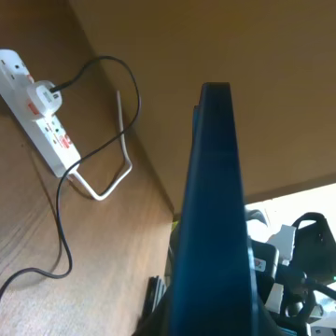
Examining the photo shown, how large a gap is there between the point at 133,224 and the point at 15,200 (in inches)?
12.98

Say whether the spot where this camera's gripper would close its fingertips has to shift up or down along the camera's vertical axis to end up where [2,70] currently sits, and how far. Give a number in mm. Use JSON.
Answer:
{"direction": "up", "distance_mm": 172}

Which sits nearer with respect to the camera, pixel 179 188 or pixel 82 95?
pixel 82 95

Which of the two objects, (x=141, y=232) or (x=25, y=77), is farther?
(x=141, y=232)

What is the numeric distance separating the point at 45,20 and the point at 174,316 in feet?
2.389

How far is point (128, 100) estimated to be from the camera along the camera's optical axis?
2.916 feet

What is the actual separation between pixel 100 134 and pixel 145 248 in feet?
0.966

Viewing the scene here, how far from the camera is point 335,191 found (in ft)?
9.558

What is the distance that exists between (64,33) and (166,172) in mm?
475

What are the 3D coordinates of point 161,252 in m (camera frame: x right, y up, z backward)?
(-0.014, -0.231, -0.843)

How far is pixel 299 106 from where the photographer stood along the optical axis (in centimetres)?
81.1

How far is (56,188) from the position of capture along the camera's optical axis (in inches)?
20.95

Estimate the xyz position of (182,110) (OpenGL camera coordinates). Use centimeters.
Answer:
(4.4, 16.5, -87.9)

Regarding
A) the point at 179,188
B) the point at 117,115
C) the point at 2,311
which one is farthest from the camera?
the point at 179,188

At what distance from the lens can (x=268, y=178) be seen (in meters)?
0.946

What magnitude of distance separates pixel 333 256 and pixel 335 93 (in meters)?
0.681

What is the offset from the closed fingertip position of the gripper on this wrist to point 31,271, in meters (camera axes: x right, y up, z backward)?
(-0.193, -0.102, -0.339)

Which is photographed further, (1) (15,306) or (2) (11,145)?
(2) (11,145)

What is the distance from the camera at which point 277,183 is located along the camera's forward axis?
0.948 m

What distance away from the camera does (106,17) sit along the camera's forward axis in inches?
31.32

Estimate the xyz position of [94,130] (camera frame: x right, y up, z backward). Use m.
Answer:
(-0.158, 0.084, -0.706)

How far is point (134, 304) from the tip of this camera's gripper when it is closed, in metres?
0.595

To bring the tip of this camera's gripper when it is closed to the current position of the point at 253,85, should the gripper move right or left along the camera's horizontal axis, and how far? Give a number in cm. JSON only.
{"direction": "right", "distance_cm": 21.9}

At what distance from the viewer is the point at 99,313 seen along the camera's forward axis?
0.529 m

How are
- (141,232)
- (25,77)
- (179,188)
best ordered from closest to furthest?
(25,77)
(141,232)
(179,188)

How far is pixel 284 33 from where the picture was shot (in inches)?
28.71

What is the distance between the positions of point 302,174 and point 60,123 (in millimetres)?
715
